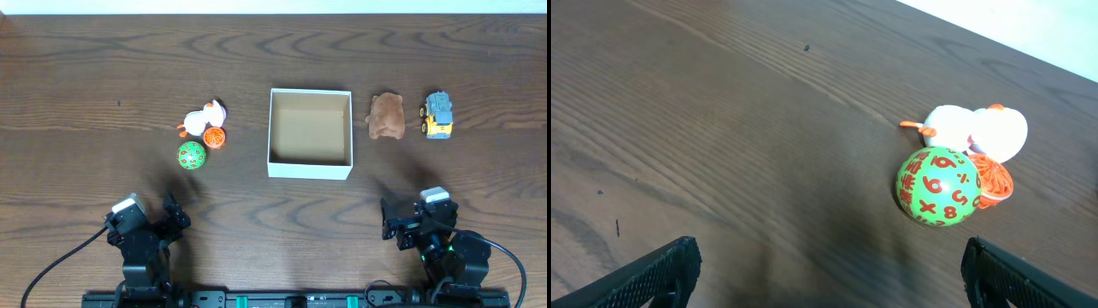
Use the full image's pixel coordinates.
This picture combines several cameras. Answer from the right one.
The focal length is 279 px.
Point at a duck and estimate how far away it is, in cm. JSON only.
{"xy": [978, 131], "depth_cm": 26.7}
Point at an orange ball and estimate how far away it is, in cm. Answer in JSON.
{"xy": [995, 181], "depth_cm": 25.8}
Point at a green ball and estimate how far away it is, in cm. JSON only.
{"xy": [937, 186], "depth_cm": 20.3}
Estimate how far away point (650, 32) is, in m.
0.336
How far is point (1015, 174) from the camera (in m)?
0.308
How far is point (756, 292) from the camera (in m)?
0.189
